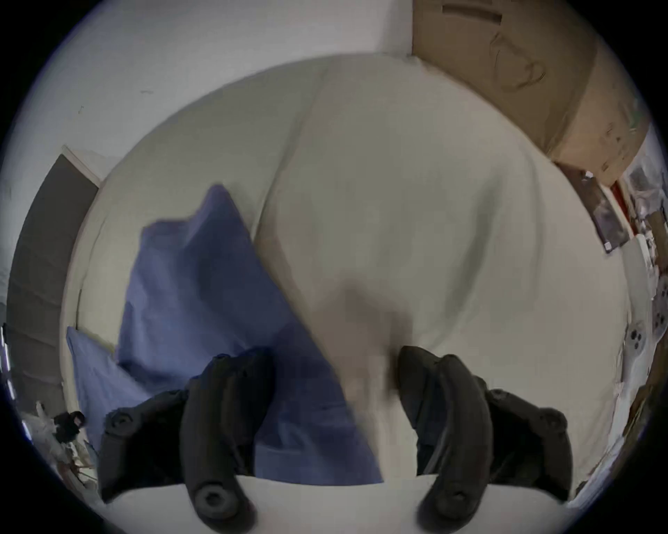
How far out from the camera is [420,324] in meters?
0.104

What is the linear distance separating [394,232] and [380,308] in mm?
51

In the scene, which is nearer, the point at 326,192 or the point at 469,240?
the point at 469,240

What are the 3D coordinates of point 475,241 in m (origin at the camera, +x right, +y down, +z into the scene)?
(0.100, -0.018, 0.116)

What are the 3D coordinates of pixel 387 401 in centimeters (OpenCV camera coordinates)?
(3.0, 7.5, 9.1)

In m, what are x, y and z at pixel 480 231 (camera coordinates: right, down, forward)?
(0.108, -0.026, 0.118)

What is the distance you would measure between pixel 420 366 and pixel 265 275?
104 millimetres

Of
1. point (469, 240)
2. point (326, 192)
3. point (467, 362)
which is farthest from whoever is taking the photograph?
point (326, 192)

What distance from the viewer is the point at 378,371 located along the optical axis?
98 millimetres

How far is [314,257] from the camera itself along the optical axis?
127 millimetres

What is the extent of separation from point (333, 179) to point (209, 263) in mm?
116

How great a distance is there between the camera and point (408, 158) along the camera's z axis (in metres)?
0.150

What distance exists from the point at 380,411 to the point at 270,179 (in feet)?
0.632

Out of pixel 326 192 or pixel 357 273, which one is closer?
pixel 357 273

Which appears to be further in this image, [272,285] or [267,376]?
[272,285]

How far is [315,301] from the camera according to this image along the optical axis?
116mm

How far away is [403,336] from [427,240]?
2.51 inches

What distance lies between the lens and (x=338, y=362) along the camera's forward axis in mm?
103

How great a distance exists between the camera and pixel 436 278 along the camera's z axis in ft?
0.367

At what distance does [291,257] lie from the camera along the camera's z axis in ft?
0.423

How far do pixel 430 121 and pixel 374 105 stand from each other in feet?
0.236

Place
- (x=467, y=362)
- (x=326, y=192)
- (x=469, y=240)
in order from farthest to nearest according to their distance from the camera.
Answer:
(x=326, y=192) → (x=469, y=240) → (x=467, y=362)

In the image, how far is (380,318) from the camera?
0.109 m
